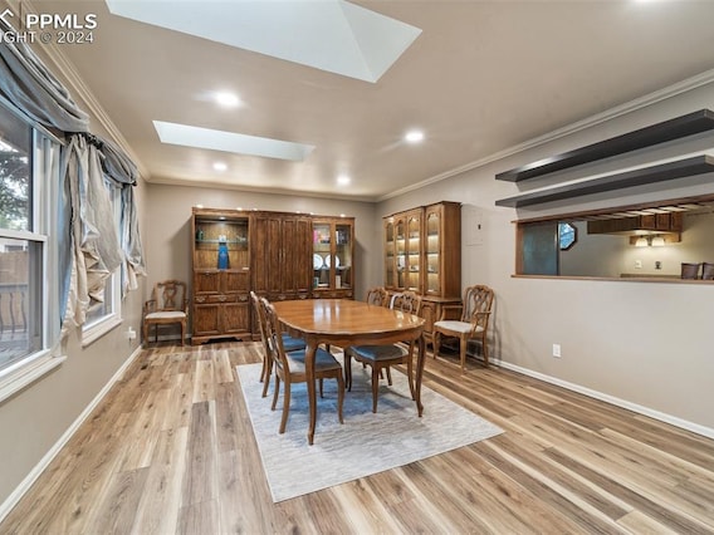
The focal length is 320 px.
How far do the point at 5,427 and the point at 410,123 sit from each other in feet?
11.2

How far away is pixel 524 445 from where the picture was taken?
7.12 feet

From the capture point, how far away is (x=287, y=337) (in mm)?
3395

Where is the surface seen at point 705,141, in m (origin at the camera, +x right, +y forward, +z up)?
(2.44, 2.35, 0.89)

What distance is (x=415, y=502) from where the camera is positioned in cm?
162

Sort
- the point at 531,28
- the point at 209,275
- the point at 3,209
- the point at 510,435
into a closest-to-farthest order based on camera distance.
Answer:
the point at 3,209 < the point at 531,28 < the point at 510,435 < the point at 209,275

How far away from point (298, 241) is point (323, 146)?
2.13 m

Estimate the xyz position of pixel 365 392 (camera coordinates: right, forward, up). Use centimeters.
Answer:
(7, 302, -119)

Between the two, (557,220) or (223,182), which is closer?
(557,220)

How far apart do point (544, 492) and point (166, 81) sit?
11.5 ft

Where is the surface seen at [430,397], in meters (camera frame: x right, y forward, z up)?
(0.65, 2.90, -1.18)

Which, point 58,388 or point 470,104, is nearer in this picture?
point 58,388

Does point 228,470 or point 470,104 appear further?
point 470,104

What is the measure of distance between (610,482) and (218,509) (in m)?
2.11

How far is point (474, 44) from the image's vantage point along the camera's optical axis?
1917 mm

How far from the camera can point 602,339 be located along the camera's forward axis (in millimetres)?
2940

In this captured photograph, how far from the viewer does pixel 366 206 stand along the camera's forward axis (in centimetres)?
643

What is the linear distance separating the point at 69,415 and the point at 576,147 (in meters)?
4.65

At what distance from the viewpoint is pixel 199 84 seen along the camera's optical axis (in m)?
2.25

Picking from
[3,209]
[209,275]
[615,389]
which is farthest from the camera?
[209,275]

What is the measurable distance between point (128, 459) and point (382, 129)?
3264mm

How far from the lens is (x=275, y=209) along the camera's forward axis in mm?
5569

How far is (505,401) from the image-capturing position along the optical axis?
2866 mm
